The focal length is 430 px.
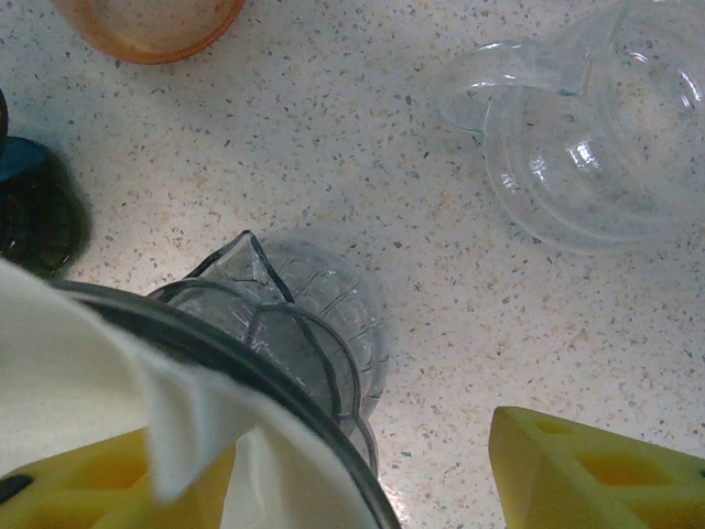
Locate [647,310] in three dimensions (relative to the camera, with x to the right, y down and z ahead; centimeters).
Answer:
(15.1, 2.1, 21.9)

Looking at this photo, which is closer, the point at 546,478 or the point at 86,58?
the point at 546,478

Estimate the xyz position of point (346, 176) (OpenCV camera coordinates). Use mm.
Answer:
(-4, -48, 224)

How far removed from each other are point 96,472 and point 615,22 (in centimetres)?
27.5

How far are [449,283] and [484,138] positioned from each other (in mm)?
76

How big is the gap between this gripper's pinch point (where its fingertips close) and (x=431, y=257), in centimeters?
14.2

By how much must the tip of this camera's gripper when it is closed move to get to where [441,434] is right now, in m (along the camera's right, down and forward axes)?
(0.044, 0.053, 0.134)

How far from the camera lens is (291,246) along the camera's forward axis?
22.6cm

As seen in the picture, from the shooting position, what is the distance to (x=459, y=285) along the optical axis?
0.223 m

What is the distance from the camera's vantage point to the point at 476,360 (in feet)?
0.736

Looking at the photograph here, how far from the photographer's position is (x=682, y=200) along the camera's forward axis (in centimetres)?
21.6

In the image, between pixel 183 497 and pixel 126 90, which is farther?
pixel 126 90

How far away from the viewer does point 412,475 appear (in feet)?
0.748

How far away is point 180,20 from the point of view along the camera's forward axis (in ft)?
0.733

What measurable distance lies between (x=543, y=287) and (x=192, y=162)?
0.195 meters

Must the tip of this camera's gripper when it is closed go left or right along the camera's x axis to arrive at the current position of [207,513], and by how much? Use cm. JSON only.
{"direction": "left", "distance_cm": 2.8}

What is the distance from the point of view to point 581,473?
63 mm

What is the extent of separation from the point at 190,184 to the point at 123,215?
0.131 feet

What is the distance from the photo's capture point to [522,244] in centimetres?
22.1

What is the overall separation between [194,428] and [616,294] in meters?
0.224

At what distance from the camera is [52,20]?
22.8 centimetres

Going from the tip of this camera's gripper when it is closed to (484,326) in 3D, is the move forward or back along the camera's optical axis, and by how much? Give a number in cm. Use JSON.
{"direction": "forward", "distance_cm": 13.1}

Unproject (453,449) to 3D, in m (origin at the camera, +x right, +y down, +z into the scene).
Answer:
(0.052, 0.095, 0.227)

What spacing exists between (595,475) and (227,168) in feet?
0.684
